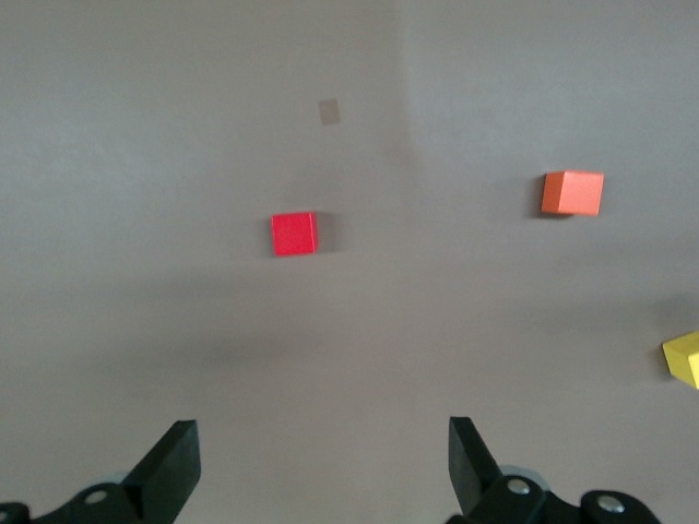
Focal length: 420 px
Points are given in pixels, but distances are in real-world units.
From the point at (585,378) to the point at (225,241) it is 52.5 cm.
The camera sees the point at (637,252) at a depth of 55.2 cm.
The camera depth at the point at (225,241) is 55.2 cm.
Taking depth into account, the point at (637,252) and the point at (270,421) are 54.7 cm apart.
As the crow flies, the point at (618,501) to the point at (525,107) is 52.0 cm.
